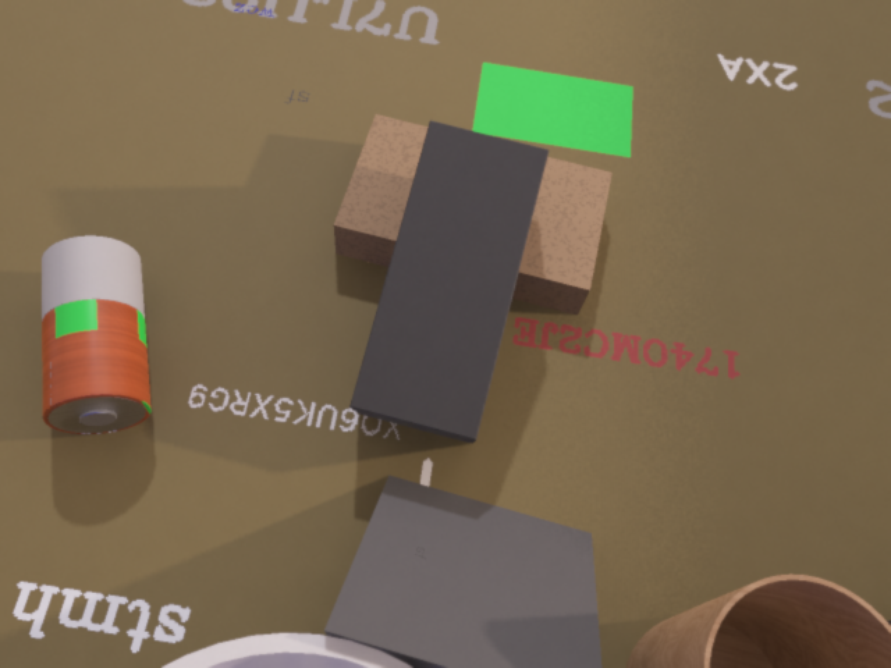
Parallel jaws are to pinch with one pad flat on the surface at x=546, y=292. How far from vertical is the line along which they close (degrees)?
About 90 degrees.

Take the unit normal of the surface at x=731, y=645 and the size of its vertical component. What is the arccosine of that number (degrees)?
About 0 degrees.

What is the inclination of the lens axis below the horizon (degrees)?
About 63 degrees.

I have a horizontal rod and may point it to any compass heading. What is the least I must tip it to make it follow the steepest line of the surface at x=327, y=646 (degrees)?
About 1 degree.

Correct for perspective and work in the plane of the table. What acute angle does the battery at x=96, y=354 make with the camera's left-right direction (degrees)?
About 77 degrees.

